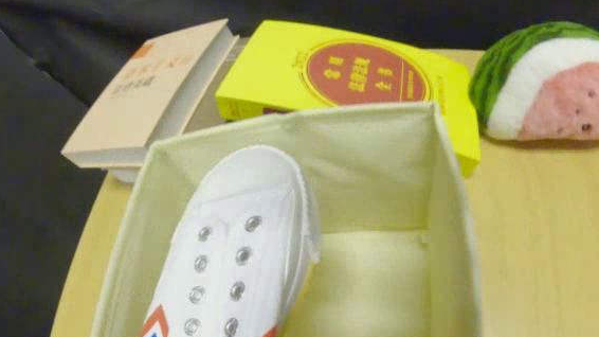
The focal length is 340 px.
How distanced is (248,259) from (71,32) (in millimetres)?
687

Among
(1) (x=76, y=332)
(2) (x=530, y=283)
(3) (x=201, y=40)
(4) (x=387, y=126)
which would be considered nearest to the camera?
(4) (x=387, y=126)

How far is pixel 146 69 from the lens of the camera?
0.415 meters

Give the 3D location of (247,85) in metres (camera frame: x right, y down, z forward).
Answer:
(-0.049, -0.097, 0.330)

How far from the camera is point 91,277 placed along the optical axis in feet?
1.232

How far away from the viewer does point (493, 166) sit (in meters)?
0.339

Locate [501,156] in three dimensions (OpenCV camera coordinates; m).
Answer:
(0.233, -0.029, 0.345)

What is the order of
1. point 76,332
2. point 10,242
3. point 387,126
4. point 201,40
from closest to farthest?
1. point 387,126
2. point 76,332
3. point 201,40
4. point 10,242

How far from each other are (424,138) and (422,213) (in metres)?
0.101

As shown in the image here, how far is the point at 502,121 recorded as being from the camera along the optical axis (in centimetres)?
31.6

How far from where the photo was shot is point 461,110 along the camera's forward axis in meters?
0.338

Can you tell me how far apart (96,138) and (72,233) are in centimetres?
51.3

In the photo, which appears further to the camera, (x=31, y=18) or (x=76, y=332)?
(x=31, y=18)

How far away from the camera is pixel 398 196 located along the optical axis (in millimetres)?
253

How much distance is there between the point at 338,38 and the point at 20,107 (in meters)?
0.655

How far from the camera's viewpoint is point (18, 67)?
1.722ft

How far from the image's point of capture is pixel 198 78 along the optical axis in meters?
0.378

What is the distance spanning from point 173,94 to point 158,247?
21.3 centimetres

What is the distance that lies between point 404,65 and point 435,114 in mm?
219

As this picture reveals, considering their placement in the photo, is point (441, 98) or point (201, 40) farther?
point (201, 40)

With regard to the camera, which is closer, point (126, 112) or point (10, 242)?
point (126, 112)

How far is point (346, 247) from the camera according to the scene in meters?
0.307

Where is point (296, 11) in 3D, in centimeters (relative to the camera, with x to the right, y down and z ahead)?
(0.6, -31.7, 53.3)
